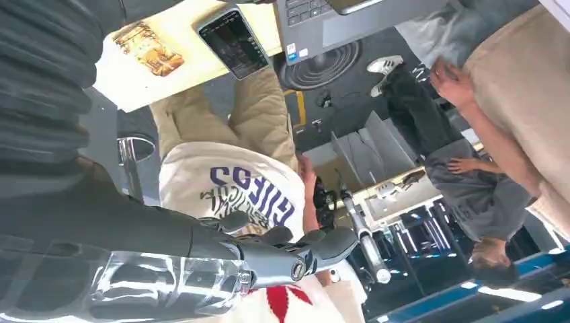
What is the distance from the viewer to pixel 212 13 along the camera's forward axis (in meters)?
0.442

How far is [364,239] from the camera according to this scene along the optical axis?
1.967 m
